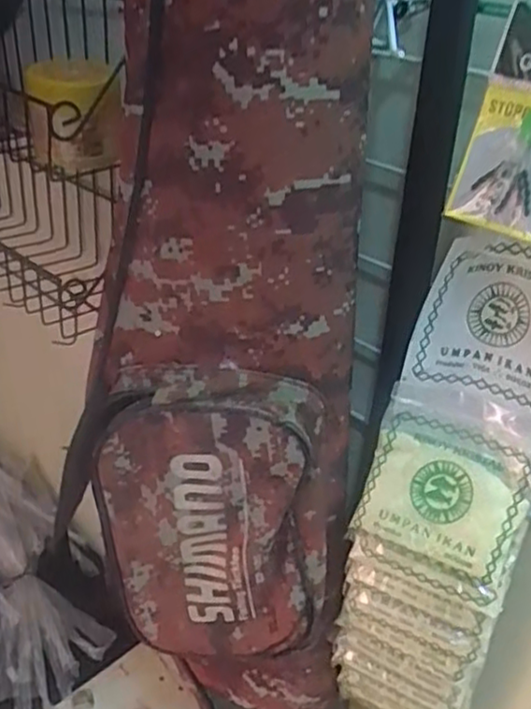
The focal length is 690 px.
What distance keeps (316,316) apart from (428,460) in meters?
0.118

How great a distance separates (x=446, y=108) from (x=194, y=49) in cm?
13.8

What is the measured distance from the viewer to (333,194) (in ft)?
1.246

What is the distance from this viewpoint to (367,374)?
1.601 ft

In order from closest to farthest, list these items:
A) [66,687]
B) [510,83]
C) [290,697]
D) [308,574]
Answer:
[510,83]
[308,574]
[290,697]
[66,687]

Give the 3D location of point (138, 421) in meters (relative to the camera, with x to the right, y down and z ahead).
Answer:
(-0.079, 0.042, 0.430)

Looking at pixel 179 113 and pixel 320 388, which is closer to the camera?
pixel 179 113

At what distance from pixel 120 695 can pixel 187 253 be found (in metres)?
0.572

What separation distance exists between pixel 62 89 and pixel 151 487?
268 mm

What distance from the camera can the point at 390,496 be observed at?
0.437 metres

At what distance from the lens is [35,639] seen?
2.518 ft

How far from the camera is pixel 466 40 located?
361 millimetres

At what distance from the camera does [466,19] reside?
36.0cm

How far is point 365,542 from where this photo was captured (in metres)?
0.450

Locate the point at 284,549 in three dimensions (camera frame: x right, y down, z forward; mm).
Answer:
(13, 132, 463)

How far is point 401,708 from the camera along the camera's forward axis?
1.706 feet

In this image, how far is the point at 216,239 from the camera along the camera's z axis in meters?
0.388

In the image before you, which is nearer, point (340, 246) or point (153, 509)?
point (340, 246)

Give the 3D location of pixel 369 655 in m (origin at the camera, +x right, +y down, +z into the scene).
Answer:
(0.076, 0.219, 0.497)

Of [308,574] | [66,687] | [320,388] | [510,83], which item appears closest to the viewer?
[510,83]

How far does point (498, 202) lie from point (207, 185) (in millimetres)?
150

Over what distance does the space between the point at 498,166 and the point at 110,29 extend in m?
0.438
